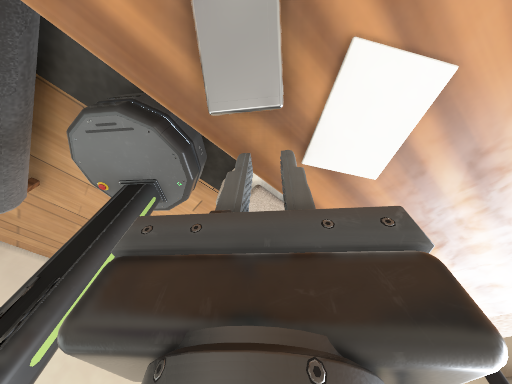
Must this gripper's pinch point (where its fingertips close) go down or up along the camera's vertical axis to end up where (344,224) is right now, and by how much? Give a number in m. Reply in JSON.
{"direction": "down", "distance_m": 0.037}

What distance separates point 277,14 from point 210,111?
0.211ft

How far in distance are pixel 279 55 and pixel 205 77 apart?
0.046 meters

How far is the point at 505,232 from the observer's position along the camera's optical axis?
234mm

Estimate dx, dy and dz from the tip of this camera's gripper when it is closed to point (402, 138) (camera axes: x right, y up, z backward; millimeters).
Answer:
(120, 21, -5)

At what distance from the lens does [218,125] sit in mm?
171

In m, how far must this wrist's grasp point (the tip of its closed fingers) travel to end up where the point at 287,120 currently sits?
0.041

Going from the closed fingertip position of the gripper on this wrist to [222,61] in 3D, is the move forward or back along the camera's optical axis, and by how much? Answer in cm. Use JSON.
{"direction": "back", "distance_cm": 4.8}

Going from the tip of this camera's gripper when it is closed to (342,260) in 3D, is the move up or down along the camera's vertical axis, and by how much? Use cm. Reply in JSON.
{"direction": "down", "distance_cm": 4.6}

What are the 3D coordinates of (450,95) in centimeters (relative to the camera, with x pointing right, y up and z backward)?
(15.0, 7.5, -14.7)

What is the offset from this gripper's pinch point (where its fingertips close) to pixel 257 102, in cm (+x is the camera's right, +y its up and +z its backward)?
(-0.8, 3.1, 4.2)

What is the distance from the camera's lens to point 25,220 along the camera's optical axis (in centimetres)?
151.4

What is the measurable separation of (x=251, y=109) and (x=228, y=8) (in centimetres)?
5.3

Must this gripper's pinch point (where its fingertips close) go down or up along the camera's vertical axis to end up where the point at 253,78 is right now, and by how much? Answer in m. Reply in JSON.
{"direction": "up", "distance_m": 0.044}

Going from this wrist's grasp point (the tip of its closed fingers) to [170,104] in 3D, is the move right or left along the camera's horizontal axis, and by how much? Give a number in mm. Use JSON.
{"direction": "left", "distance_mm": 82}

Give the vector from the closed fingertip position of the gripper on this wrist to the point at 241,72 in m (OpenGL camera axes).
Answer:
(-0.017, 0.047, 0.047)

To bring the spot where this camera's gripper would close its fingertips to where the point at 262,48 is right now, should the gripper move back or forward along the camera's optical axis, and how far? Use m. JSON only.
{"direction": "back", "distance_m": 0.052}

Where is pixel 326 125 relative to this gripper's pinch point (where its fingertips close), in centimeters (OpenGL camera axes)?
(5.2, 3.2, -0.1)

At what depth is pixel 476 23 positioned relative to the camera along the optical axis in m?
0.122

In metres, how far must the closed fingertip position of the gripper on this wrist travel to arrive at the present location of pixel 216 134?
0.055
